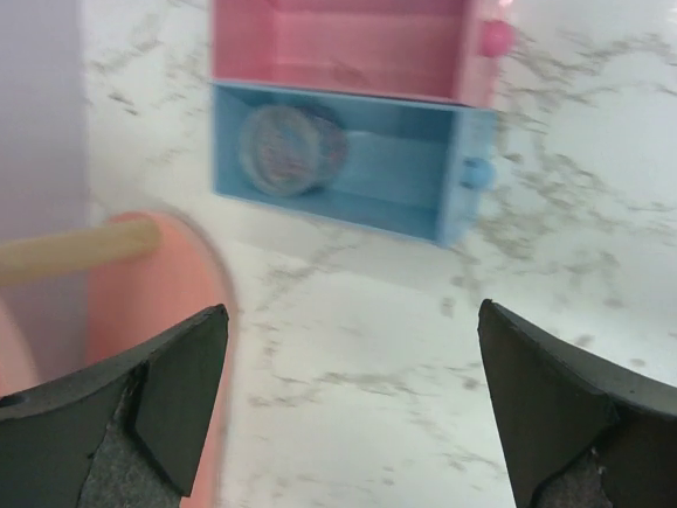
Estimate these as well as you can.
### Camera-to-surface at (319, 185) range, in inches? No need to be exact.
14

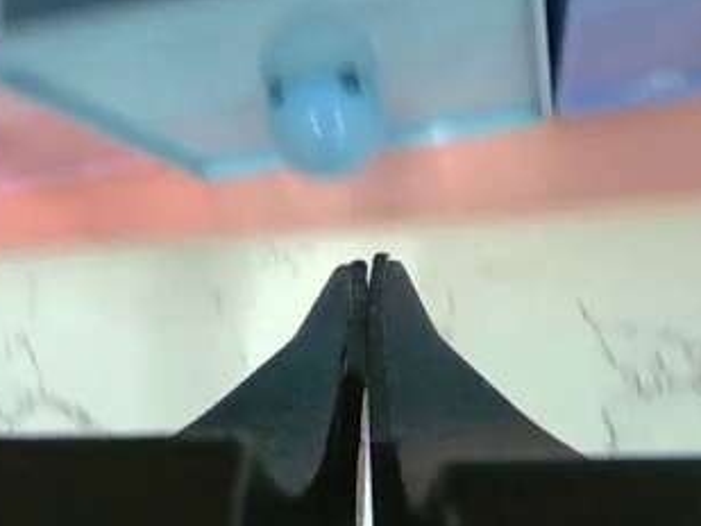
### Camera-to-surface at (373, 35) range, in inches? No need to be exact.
5

